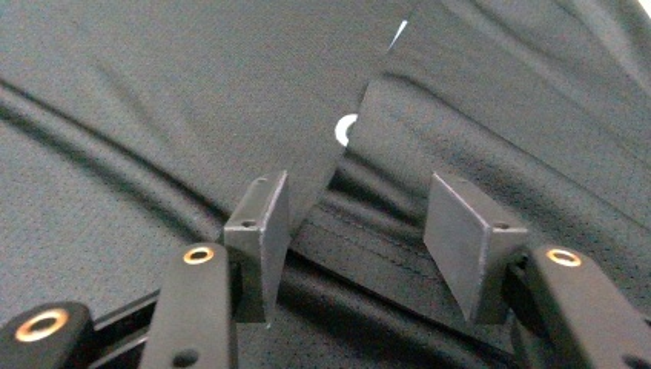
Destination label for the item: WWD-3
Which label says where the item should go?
The item should go to WWD-3.
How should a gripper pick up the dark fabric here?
Pinch a raised fold or edge gently and lift slowly so the fabric doesn't slip or snag.
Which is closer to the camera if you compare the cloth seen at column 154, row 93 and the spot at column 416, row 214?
The spot at column 416, row 214
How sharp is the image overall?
Slightly soft and grainy
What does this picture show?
Two gripper fingers are held open over dark, wrinkled fabric with small white marks or gaps showing near an edge.
